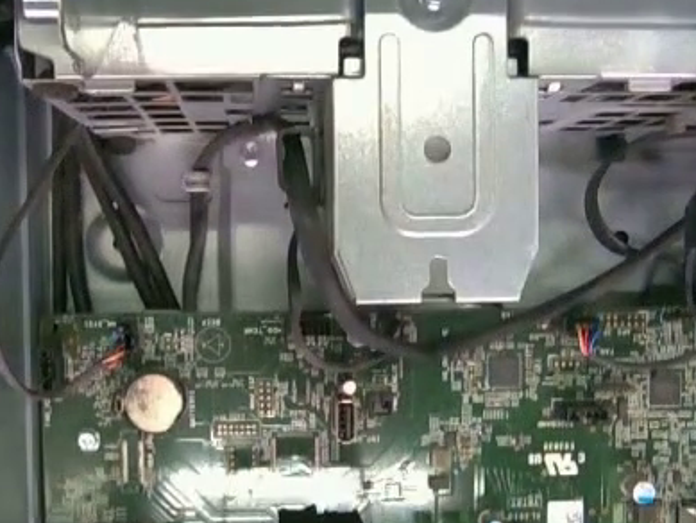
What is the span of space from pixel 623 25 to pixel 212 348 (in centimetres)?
16.0

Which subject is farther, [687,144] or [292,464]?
[687,144]

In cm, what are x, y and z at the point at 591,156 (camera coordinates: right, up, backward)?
(9.1, 3.9, -27.6)

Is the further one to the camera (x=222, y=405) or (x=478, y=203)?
(x=222, y=405)

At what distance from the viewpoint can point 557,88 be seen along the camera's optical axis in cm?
18.2

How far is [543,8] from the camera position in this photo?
17.3 centimetres

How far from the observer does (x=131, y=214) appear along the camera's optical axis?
249 millimetres

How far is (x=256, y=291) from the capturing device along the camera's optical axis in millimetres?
262

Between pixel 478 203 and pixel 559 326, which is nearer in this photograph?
pixel 478 203

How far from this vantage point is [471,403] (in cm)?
25.8

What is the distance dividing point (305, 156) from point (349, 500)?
0.434 ft

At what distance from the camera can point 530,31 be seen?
0.173m

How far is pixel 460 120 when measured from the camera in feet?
0.558

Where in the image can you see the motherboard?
[423,441]

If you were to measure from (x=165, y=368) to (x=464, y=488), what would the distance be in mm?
115

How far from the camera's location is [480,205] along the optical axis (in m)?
0.171

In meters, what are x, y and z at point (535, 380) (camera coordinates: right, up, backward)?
(0.067, -0.043, -0.261)

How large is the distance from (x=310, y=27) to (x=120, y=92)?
0.165ft
